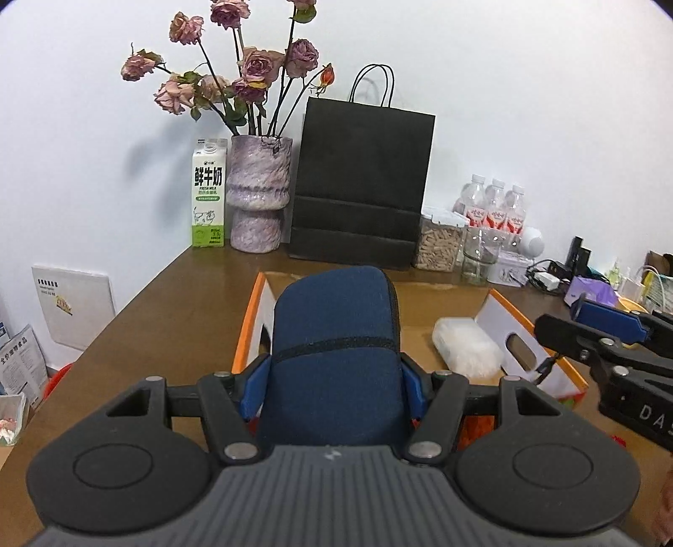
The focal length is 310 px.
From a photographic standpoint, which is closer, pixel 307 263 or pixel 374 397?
pixel 374 397

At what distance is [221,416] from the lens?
72 millimetres

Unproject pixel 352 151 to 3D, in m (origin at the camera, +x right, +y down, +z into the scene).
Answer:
(0.034, -0.250, 0.573)

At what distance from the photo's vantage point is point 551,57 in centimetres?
53.5

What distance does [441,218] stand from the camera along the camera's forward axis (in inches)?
24.52

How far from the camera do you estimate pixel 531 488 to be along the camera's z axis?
0.132 feet

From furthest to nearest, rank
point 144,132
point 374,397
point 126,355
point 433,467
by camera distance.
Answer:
point 144,132 > point 126,355 > point 374,397 > point 433,467

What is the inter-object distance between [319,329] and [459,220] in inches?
22.48

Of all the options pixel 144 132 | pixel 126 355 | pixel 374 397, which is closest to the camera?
pixel 374 397

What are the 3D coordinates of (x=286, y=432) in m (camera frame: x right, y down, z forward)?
(-0.019, 0.059, 0.111)

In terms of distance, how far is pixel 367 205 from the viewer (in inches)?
24.00

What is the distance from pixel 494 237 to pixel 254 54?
2.105 ft

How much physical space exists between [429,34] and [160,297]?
78.6cm

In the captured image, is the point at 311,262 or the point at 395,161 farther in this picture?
the point at 311,262

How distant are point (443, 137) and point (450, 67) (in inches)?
7.17

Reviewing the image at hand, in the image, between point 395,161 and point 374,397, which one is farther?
point 395,161

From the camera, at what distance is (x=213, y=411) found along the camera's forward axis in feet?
0.244

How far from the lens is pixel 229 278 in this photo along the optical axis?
0.523m

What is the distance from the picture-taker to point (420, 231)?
63.9cm

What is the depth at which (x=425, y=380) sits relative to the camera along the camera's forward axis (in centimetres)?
10.9

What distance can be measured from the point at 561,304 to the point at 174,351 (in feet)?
2.518

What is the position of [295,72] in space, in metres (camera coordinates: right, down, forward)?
(-0.068, -0.359, 0.452)

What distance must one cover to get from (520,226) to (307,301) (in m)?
0.735
